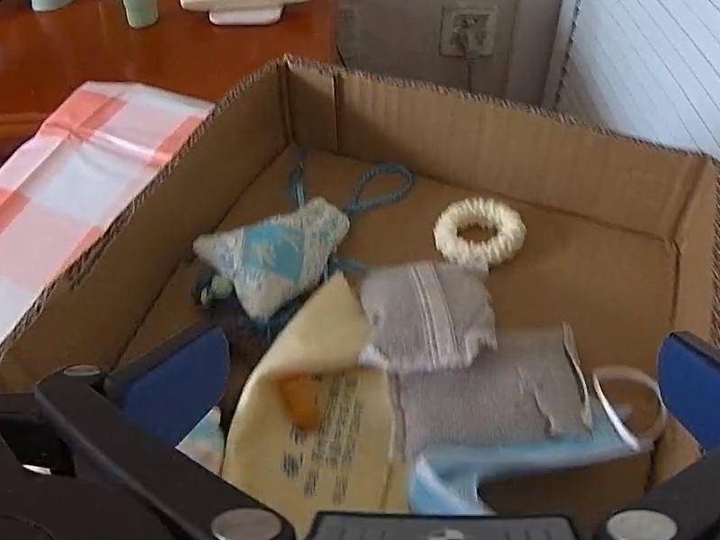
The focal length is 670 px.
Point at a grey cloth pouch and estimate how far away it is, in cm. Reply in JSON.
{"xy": [525, 391], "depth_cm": 25.4}
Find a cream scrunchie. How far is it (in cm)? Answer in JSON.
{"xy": [475, 211], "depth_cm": 35.8}
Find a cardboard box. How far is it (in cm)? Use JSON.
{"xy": [620, 256], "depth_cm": 35.8}
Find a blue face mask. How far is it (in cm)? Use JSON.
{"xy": [446, 475], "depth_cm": 20.3}
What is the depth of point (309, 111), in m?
0.388
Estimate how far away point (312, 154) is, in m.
0.403
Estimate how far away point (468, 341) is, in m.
0.262
